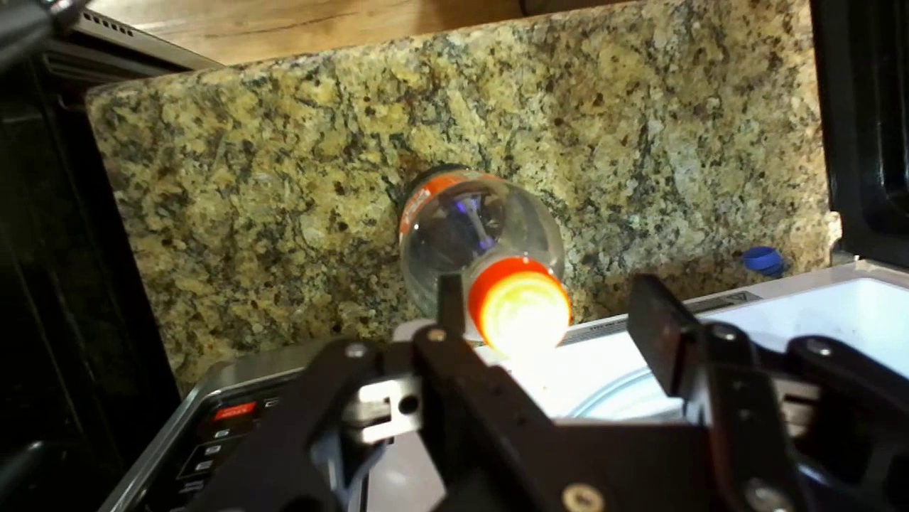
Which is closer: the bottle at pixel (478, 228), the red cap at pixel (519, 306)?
the red cap
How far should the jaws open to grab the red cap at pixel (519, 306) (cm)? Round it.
3 centimetres
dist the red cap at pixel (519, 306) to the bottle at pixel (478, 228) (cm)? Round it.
6 centimetres
